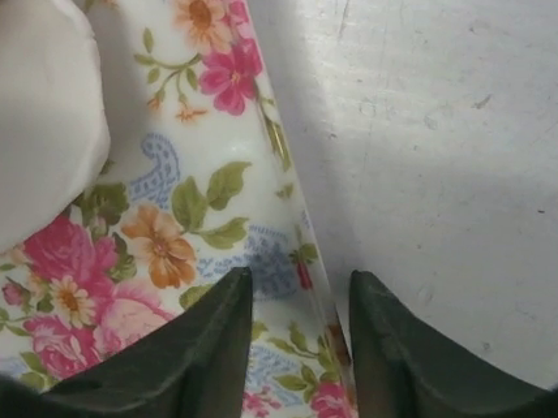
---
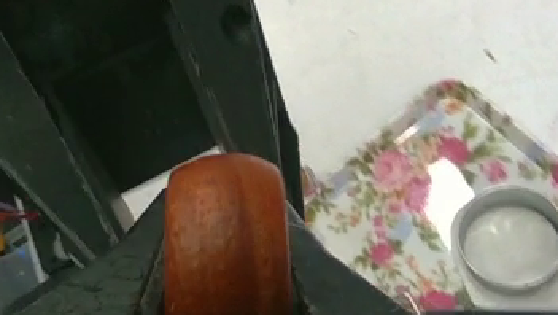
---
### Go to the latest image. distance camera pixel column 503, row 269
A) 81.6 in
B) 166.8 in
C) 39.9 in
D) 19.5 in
D

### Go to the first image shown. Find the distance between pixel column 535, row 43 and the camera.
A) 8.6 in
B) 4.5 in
B

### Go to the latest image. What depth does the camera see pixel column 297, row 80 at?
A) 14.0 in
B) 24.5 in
B

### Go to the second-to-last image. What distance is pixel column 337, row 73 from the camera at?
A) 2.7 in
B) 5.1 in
B

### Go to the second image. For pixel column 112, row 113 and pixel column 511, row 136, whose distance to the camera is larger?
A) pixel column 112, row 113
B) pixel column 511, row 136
B

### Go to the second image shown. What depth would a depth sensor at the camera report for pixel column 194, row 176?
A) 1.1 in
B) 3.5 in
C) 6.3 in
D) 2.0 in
B

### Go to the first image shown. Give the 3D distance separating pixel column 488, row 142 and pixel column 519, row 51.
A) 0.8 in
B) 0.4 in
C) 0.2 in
A

